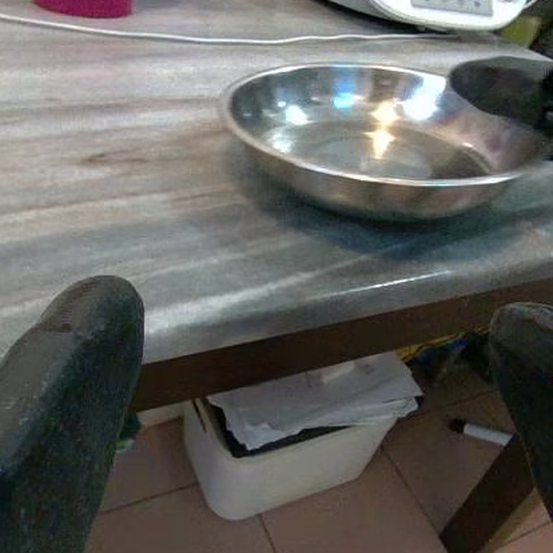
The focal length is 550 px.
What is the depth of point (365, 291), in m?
0.211
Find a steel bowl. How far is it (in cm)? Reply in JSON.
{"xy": [372, 140], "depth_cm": 30.0}
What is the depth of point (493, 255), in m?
0.239
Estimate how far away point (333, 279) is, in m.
0.209
